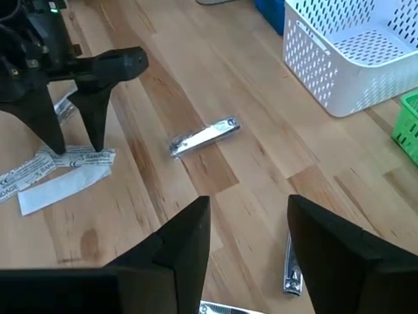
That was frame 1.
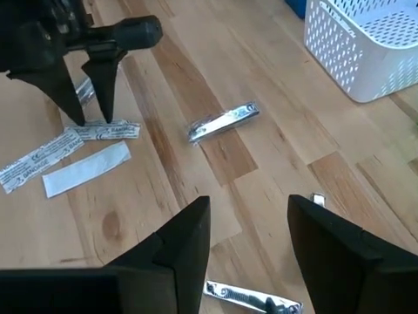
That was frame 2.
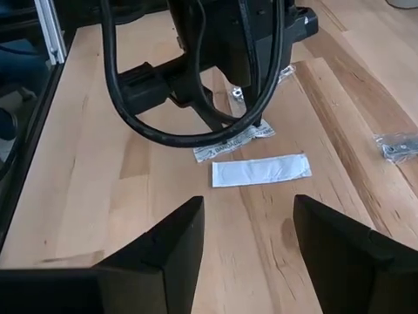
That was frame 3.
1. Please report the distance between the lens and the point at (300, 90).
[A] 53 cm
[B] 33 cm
[B]
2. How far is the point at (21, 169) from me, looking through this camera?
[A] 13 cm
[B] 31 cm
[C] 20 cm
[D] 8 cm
[B]
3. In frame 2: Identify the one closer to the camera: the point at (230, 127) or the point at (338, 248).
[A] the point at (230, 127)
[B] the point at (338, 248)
[B]
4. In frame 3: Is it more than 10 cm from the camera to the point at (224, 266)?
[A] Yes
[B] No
[A]
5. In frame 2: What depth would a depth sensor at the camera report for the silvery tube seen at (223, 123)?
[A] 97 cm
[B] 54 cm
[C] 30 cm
[C]
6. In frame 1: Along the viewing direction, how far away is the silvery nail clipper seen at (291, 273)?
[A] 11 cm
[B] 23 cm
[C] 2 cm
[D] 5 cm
[B]
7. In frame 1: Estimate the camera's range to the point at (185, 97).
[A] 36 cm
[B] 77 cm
[A]
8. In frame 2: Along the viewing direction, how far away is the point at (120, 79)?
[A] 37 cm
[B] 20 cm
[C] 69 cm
[A]
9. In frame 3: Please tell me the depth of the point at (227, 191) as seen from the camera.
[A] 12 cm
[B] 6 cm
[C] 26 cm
[C]
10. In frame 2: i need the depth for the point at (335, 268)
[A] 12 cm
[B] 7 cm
[B]
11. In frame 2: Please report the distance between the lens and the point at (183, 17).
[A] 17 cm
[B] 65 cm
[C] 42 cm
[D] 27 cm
[C]
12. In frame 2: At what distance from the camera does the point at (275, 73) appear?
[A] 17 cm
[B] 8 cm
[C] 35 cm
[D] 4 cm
[C]
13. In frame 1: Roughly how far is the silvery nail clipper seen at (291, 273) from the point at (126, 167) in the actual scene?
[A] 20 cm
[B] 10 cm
[A]
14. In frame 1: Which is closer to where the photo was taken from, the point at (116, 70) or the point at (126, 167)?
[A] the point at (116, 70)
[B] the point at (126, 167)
[A]
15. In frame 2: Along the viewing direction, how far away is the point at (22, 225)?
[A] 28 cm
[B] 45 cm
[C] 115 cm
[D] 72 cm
[A]
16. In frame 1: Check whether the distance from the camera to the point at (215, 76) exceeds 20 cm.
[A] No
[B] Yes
[B]
